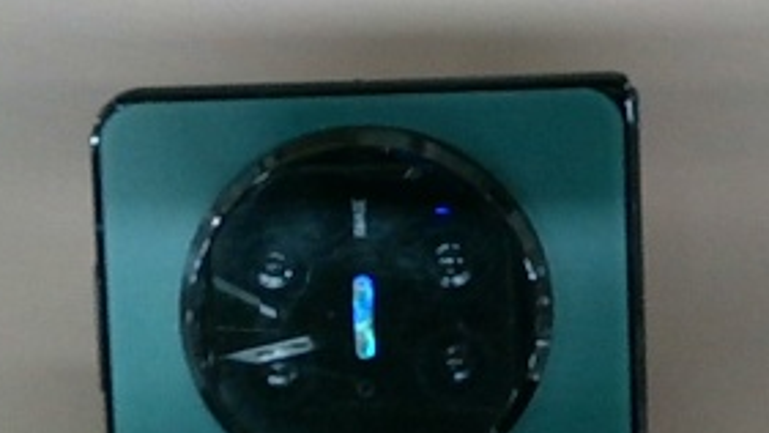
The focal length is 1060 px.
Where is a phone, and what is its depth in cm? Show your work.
Position in the image: (370, 286)
Edges: (108, 418), (642, 405)
Span in pixels = √((642 − 108)² + (418 − 405)²) = 534 px
Physical span ≈ 6.8 cm
Distance = focal length × physical span / span in pixels = 1060 × 6.8 / 534 = 13.5 cm
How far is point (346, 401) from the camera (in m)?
0.129
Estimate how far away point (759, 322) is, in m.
0.221
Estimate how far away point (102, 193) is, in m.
0.135
